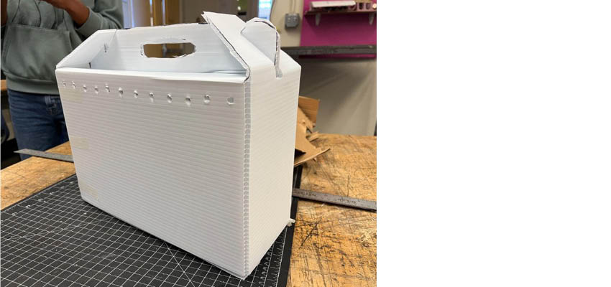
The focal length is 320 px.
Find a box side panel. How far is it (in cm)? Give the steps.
Location: (272, 157)
Edge pixels: (253, 267), (285, 54)
Apparent size = √((285 − 253)² + (267 − 54)²) = 215 px
Actual size ≈ 31.6 cm
Distance from the camera = focal length × actual size / apparent size = 320 × 31.6 / 215 = 47.0 cm
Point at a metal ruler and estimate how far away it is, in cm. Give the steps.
Location: (297, 191)
Edge pixels: (15, 151), (374, 206)
Apparent size = √((374 − 15)² + (206 − 151)²) = 363 px
Actual size ≈ 75.9 cm
Distance from the camera = focal length × actual size / apparent size = 320 × 75.9 / 363 = 66.9 cm
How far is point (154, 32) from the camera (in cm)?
48.5
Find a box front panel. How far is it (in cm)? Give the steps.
Location: (162, 157)
Edge pixels: (58, 69), (244, 250)
Apparent size = √((244 − 58)² + (250 − 69)²) = 260 px
Actual size ≈ 37.6 cm
Distance from the camera = focal length × actual size / apparent size = 320 × 37.6 / 260 = 46.3 cm
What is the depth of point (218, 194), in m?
0.43
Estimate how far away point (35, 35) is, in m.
0.83
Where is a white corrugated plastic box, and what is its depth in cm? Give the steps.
Location: (187, 135)
Edge pixels: (94, 34), (277, 234)
Apparent size = √((277 − 94)² + (234 − 34)²) = 271 px
Actual size ≈ 39.0 cm
Distance from the camera = focal length × actual size / apparent size = 320 × 39.0 / 271 = 46.1 cm
